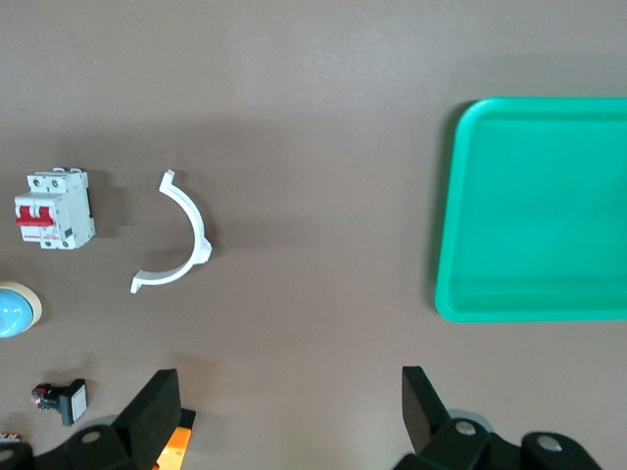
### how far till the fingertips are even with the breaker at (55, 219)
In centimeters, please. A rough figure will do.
Looks like 21 centimeters.

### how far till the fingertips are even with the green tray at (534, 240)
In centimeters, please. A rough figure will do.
Looks like 30 centimeters.

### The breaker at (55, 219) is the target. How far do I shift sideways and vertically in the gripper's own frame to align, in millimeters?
Move the gripper 239 millimeters left and 52 millimeters up.

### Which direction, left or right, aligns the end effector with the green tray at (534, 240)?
Hmm, right.

